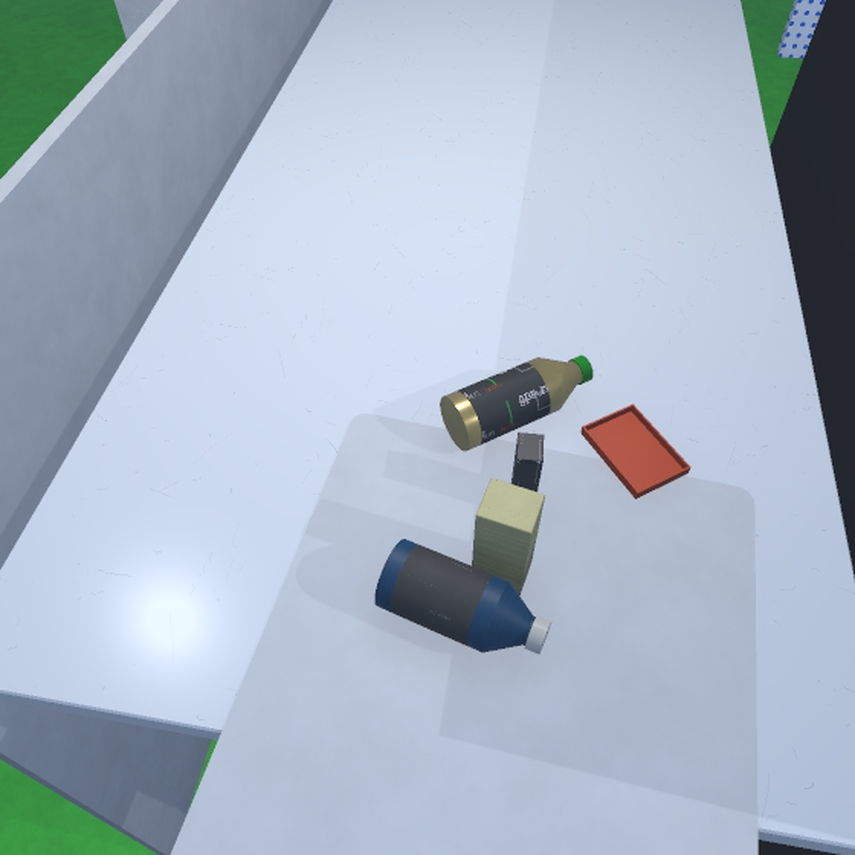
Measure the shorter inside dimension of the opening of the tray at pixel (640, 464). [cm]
6

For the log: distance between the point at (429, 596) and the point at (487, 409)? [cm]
21

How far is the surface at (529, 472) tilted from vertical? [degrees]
0

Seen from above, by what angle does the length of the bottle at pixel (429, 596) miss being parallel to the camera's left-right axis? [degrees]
25

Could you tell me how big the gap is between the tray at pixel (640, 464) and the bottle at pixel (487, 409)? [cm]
3

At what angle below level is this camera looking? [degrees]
52

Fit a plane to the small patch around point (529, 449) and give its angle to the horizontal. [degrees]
0

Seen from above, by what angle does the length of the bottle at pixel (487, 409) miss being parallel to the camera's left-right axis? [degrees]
28

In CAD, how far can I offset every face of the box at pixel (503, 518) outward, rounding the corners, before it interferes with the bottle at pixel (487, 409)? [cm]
10

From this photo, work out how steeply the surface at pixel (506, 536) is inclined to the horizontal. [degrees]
90

